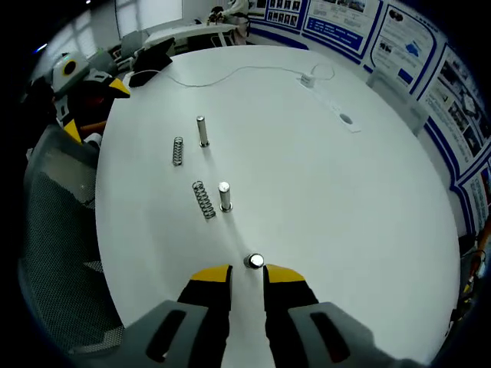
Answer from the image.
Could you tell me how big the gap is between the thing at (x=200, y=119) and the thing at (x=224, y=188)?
10.4 cm
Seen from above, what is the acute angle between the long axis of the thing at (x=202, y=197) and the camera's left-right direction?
63 deg
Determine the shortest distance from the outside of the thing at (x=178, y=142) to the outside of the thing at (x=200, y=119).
2.9 cm
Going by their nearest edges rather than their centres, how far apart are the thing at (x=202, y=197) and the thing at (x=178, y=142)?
4.2 cm
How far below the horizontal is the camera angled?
62 deg
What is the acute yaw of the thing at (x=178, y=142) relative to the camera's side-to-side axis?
82 deg
